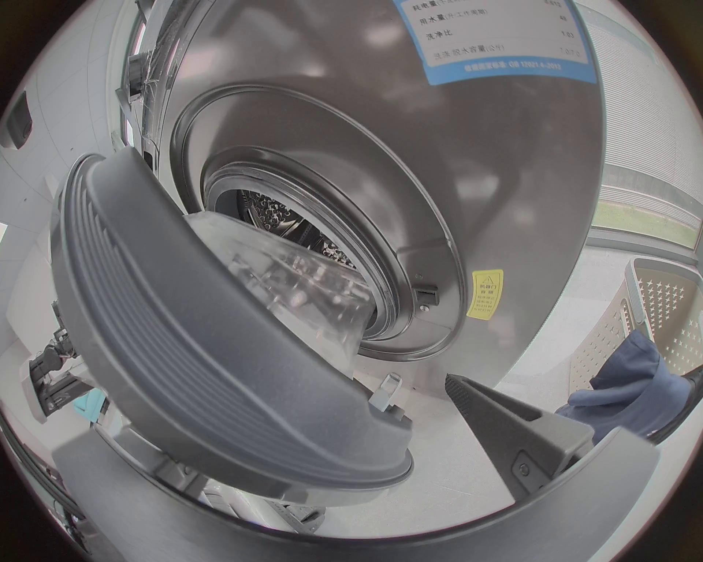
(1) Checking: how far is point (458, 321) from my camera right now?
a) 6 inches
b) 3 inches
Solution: a)
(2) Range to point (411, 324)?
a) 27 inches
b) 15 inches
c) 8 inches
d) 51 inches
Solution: c)
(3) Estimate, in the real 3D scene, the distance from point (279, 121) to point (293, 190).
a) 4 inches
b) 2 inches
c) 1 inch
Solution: b)
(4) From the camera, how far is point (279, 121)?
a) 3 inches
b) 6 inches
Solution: a)
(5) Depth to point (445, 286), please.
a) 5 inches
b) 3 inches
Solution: a)
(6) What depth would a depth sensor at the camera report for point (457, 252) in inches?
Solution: 4 inches
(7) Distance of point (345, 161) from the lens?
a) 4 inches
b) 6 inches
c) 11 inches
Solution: a)
